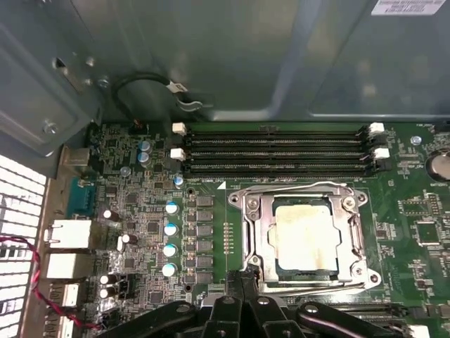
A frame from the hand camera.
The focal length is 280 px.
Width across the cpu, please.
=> 2.0 inches
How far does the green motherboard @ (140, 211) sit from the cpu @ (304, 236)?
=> 4.6 inches
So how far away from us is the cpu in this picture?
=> 7.5 inches
